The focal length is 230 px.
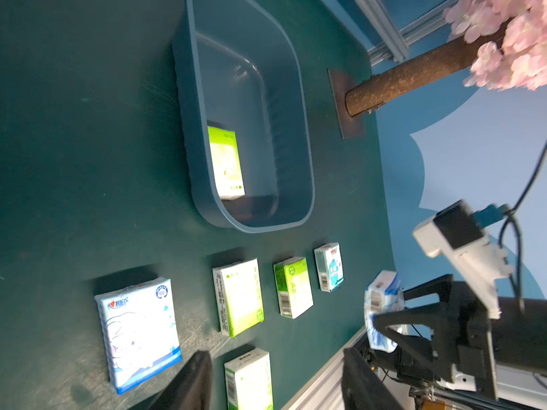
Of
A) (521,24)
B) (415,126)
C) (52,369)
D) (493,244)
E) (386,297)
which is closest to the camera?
(52,369)

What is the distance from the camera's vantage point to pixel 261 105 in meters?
0.34

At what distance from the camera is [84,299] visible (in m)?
0.18

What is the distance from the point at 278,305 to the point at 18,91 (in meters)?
0.33

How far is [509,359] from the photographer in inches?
6.88

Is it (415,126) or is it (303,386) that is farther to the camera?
(415,126)

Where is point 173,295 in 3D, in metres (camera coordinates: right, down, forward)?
(-0.101, 0.086, 0.229)

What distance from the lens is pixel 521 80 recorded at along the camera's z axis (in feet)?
1.17

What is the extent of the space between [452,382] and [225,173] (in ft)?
0.93

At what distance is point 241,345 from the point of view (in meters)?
0.28

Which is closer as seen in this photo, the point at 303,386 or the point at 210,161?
the point at 210,161

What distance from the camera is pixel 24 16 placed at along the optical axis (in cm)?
18.2

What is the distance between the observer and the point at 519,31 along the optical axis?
324 millimetres

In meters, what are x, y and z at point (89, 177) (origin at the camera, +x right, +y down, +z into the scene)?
(-0.152, -0.020, 0.195)

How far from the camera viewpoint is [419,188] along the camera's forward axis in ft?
2.16

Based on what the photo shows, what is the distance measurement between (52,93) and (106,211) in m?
0.09

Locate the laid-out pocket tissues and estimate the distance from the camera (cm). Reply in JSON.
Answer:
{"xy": [137, 330], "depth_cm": 18.1}

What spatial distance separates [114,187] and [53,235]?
53mm
